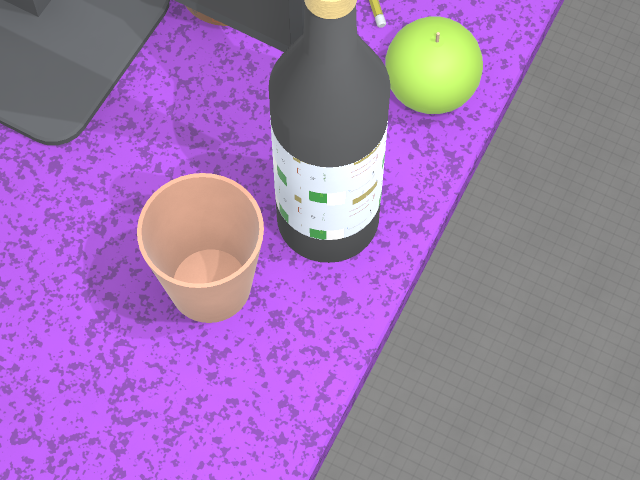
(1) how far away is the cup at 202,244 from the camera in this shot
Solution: 1039 millimeters.
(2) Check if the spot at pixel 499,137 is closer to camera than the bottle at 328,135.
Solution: Nope.
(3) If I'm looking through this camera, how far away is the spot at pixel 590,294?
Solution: 2035 millimeters.
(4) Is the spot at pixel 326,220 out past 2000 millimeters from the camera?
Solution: Nope.
